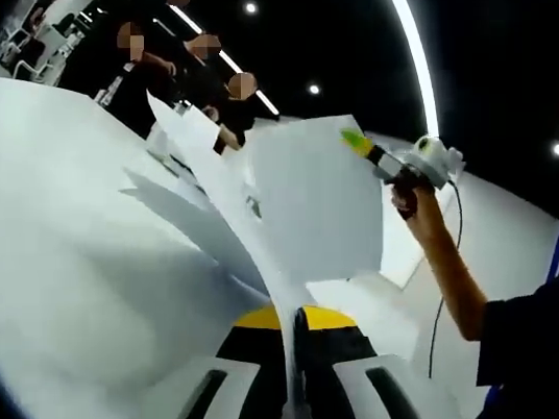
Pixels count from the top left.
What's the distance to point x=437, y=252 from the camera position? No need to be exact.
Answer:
30 cm
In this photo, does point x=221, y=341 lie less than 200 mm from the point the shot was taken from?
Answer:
yes
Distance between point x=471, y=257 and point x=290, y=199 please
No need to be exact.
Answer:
244 cm
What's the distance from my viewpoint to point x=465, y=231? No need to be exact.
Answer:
178 cm
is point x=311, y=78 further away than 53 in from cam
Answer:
yes
